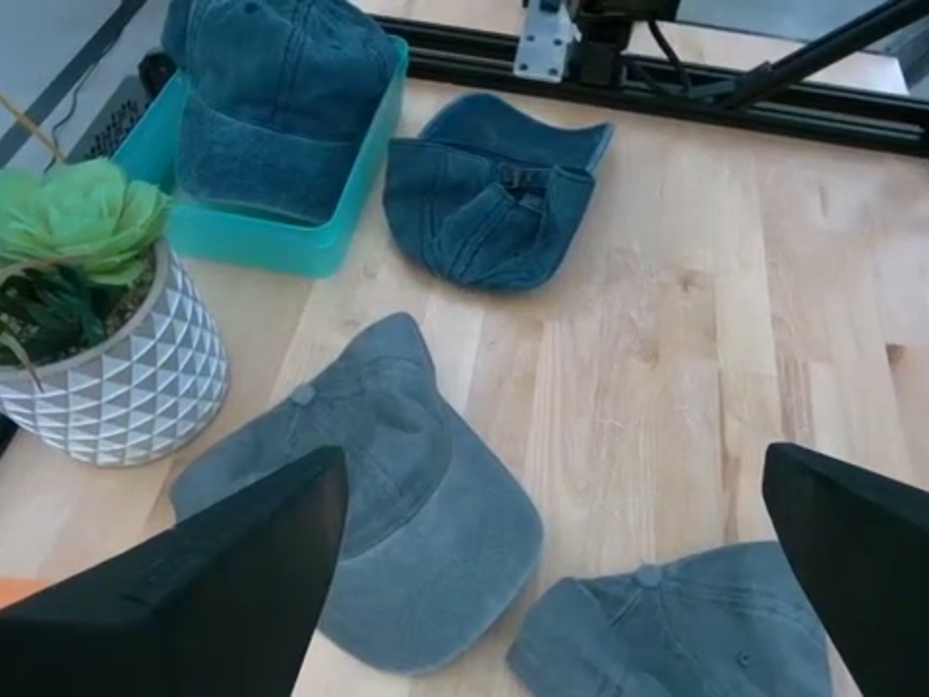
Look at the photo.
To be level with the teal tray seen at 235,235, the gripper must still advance 15.1in.
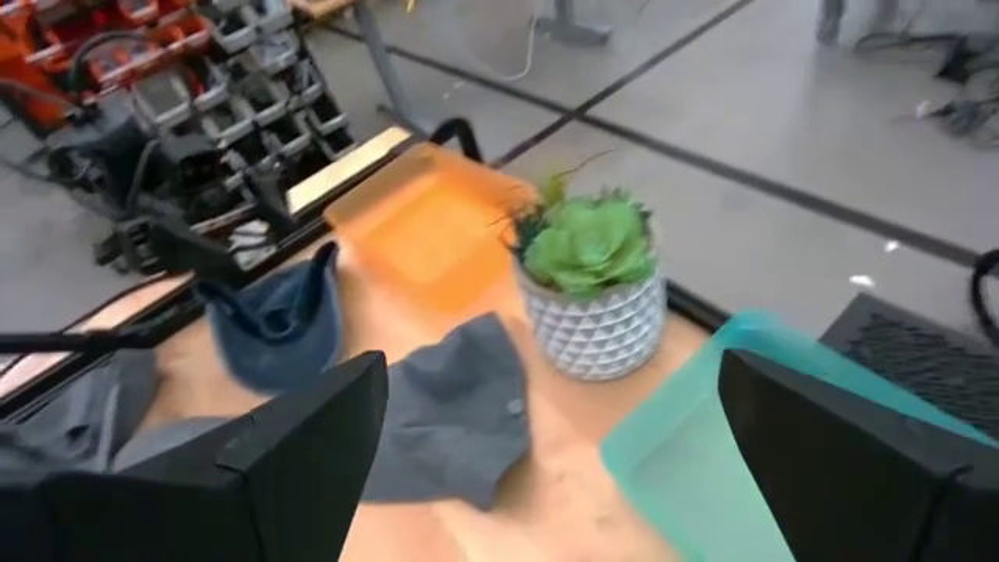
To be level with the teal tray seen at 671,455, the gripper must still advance 9.7in.
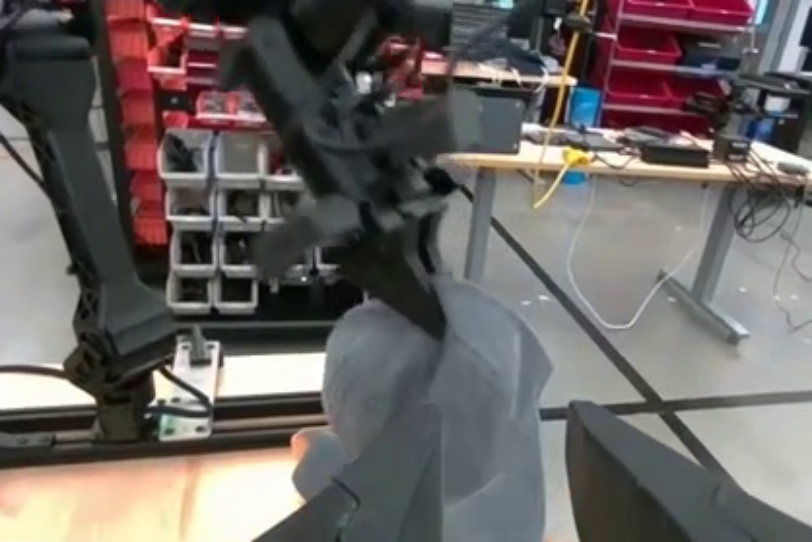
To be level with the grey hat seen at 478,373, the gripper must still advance 9.7in.
